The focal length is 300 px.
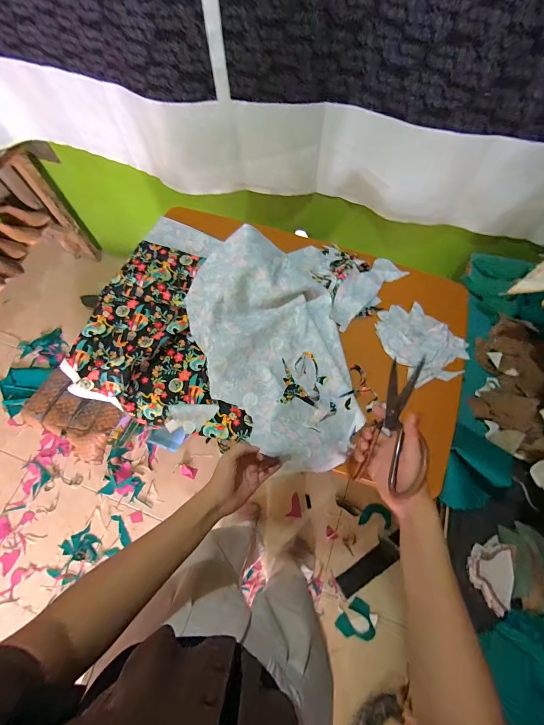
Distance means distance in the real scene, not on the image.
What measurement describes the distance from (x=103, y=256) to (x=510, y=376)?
1707mm

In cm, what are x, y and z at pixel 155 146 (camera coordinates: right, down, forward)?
(-31.8, -58.8, 83.0)

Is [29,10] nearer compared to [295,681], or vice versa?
[295,681]

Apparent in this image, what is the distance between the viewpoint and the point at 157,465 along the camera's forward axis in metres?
1.19

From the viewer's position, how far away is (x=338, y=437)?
0.53 metres

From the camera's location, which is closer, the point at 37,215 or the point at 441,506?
the point at 441,506

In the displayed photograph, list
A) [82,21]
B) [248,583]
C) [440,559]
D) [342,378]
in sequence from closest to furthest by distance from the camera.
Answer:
[440,559] → [342,378] → [82,21] → [248,583]

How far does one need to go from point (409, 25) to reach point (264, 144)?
1.185 ft

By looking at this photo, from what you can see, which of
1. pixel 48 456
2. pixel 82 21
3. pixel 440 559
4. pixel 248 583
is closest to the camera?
pixel 440 559

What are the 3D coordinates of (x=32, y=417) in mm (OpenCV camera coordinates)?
(-794, 182, 1012)

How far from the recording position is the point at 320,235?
3.350 feet

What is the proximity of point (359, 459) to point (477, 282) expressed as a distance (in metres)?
0.63

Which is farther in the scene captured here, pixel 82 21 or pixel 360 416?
pixel 82 21

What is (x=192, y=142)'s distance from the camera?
30.85 inches

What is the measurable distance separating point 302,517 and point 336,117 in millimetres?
1203

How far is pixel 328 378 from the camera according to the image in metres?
0.58

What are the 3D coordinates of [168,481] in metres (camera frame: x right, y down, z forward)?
(-0.399, 0.457, 1.170)

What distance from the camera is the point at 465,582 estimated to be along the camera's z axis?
54.1 cm

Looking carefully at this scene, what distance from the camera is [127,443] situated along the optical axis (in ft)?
3.97

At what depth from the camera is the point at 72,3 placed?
61.3 centimetres

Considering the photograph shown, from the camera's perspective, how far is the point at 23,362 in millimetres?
1340

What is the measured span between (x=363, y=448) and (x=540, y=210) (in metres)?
0.78

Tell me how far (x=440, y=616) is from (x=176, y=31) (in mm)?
999
